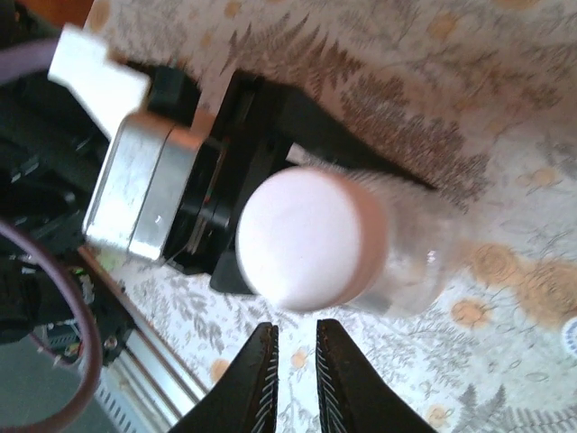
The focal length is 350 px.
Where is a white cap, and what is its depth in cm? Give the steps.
Location: (311, 230)
Edge pixels: (236, 239), (386, 239)
Size in the image = 386 − 236 = 150 px
Actual size ≈ 4.1 cm
Depth = focal length × actual size / size in the image = 350 × 4.1 / 150 = 9.6 cm
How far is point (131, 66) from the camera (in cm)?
10.6
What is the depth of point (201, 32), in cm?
39.3
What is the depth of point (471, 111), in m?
0.260
